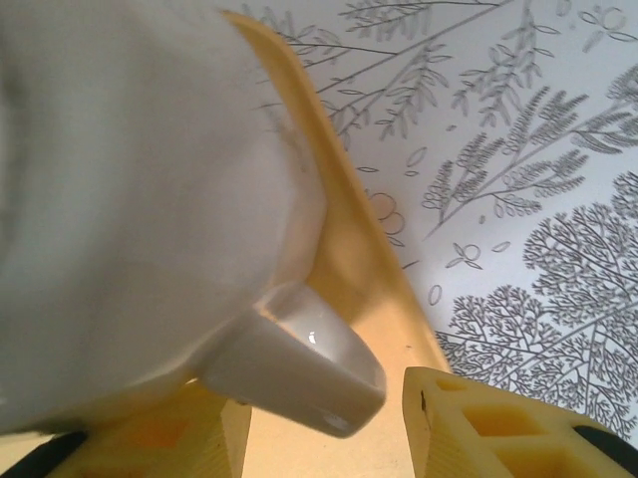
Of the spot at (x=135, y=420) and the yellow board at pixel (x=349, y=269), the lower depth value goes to the spot at (x=135, y=420).
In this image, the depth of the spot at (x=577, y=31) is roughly 139mm.
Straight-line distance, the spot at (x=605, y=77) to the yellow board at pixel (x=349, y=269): 116mm.
